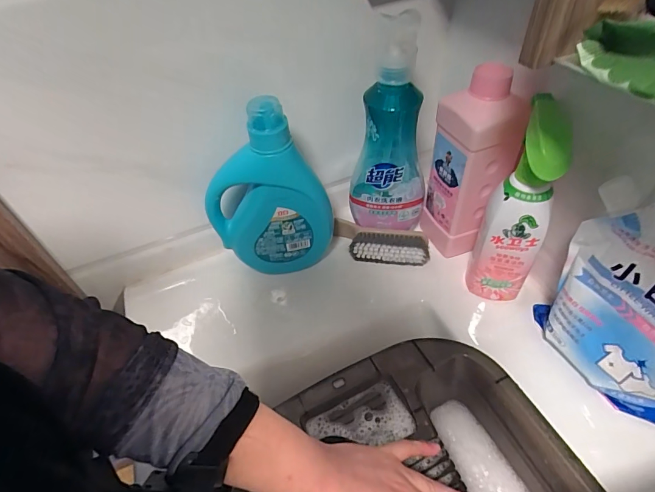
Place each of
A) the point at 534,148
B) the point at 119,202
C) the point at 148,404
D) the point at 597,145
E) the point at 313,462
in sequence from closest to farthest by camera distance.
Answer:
the point at 148,404
the point at 313,462
the point at 534,148
the point at 597,145
the point at 119,202

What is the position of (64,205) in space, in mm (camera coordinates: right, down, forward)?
(-314, -48, 461)

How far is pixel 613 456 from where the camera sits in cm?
36.3

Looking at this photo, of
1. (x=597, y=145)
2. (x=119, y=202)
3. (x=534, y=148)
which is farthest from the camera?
(x=119, y=202)

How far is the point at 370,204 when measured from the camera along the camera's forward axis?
1.705 feet

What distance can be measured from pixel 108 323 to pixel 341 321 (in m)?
0.39

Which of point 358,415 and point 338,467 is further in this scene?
point 358,415

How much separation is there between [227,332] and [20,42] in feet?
1.42

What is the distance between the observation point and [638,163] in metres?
0.38

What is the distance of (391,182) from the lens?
1.613ft

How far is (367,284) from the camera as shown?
0.59m

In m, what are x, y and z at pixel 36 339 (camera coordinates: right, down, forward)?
(-0.174, 0.056, 0.231)

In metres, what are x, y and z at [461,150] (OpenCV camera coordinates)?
(0.151, -0.108, 0.433)

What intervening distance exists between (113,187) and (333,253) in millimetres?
305

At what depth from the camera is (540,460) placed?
1.238 ft

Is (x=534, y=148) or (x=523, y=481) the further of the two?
(x=523, y=481)

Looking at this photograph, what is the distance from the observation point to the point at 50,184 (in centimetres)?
43.4

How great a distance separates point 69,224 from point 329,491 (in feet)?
1.40

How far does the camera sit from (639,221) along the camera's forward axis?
1.030 feet

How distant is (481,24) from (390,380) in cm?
45.5

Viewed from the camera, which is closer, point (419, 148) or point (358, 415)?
point (358, 415)

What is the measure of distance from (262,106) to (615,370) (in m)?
0.43

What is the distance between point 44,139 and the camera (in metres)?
0.40
